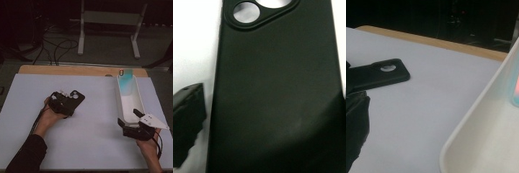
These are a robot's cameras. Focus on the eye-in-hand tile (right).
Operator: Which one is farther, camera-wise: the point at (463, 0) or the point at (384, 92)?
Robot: The point at (463, 0)
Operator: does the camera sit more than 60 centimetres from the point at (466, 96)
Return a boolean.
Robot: False
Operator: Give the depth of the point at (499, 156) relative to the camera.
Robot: 20.9 centimetres
